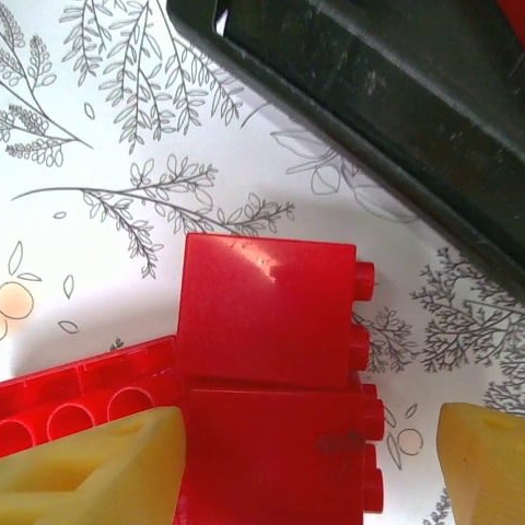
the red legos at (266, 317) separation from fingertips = 1 inch
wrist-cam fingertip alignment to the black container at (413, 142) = 1 inch right and 2 inches up
